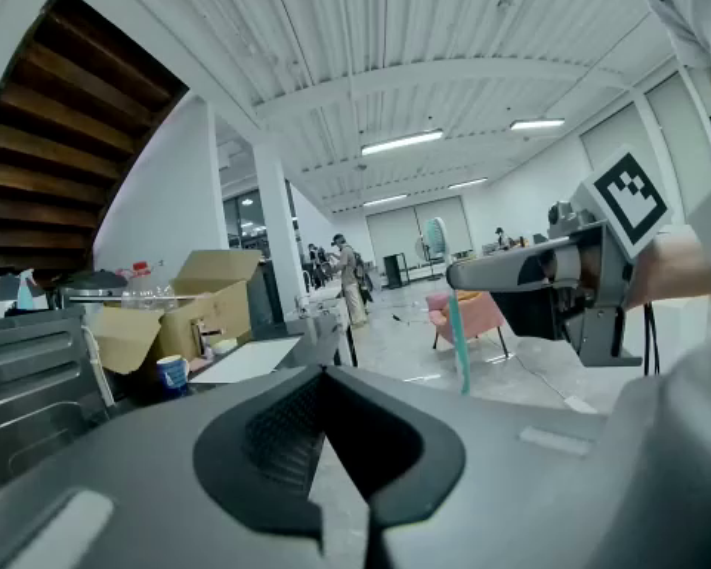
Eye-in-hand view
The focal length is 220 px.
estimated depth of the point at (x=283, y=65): 1.29 m
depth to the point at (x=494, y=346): 2.07 m
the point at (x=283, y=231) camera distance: 2.09 m
